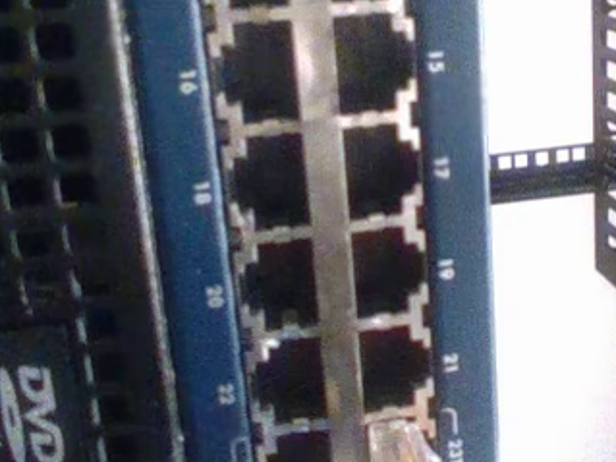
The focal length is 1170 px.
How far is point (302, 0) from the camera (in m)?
0.143
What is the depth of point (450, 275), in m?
0.160
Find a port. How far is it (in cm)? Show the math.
Position in the image: (381, 163)
Edges: (383, 126), (383, 213)
Span in pixels = 213 - 126 = 87 px
Actual span ~ 1.2 cm
Distance = focal length * actual span / span in pixels = 1170 * 1.2 / 87 = 16.1 cm
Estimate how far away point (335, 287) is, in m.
0.157
